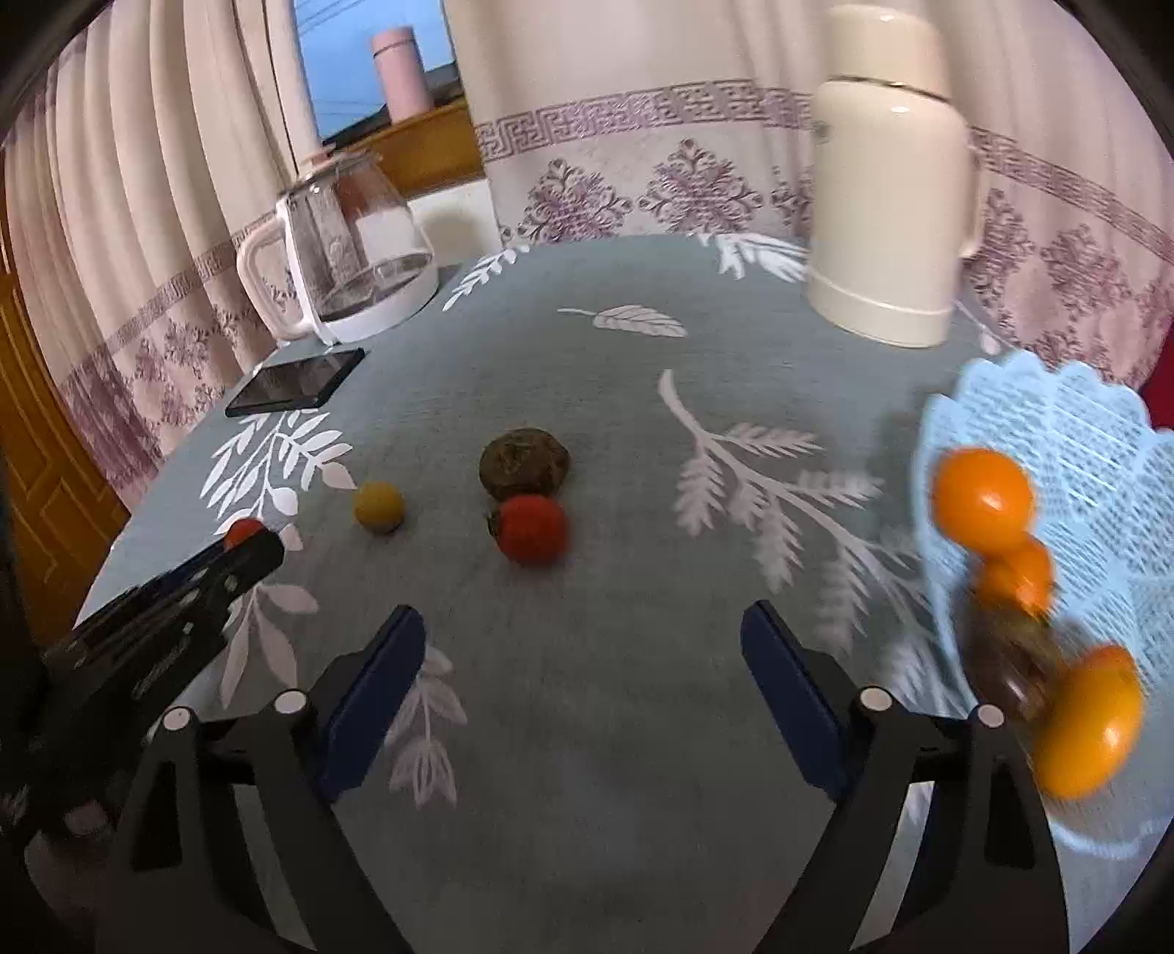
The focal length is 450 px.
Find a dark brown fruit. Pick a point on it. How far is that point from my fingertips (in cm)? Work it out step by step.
Where the fingertips would meet: at (586, 608), depth ≈ 12.9 cm
Dark brown fruit: at (519, 461), depth ≈ 19.9 cm
Ahead = object depth - fingertip depth = 19.9 - 12.9 = 7.0 cm
Right of the fingertips ≈ -2.9 cm
Down from the fingertips ≈ -4.6 cm
Total distance = √(ahead² + right² + down²) = √(7.0² + (-2.9)² + (-4.6)²) = 8.9 cm
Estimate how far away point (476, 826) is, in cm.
11.1
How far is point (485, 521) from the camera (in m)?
0.205
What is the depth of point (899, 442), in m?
0.188
